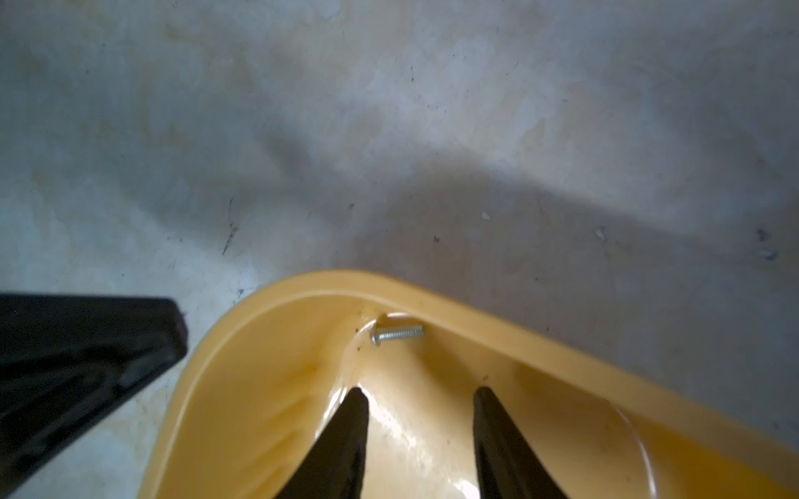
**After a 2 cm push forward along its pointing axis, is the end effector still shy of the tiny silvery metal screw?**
yes

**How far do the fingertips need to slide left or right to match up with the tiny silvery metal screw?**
0.6 cm to the left

